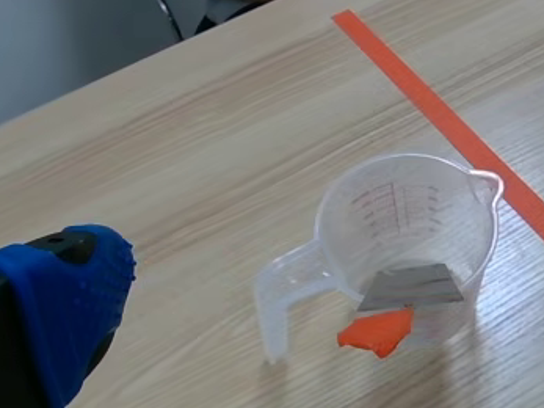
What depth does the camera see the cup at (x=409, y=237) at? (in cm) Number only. 38.0
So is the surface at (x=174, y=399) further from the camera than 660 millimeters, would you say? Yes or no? No.
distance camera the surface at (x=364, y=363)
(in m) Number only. 0.361
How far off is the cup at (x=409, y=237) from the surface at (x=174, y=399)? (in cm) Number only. 17.5
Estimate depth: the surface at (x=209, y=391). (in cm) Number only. 37.5
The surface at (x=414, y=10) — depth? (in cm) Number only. 55.9
